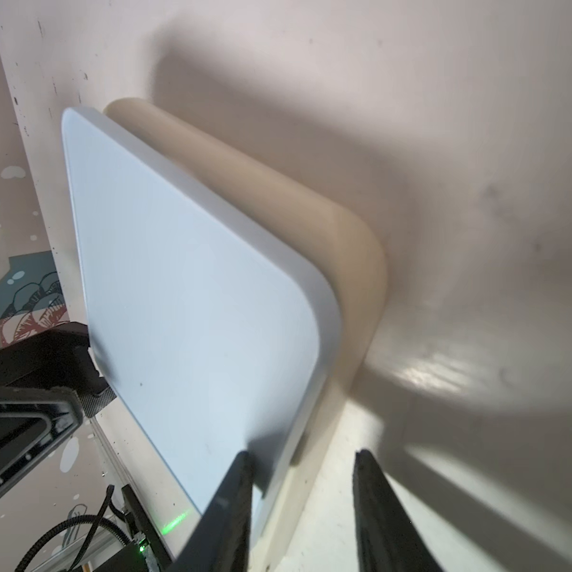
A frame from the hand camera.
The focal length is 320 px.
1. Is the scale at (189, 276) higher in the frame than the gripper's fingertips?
yes
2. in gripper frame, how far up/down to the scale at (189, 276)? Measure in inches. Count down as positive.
-2.0
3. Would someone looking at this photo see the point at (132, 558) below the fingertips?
yes
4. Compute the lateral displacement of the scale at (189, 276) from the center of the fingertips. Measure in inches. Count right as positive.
-1.2
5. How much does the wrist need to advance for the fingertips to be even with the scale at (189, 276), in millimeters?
16
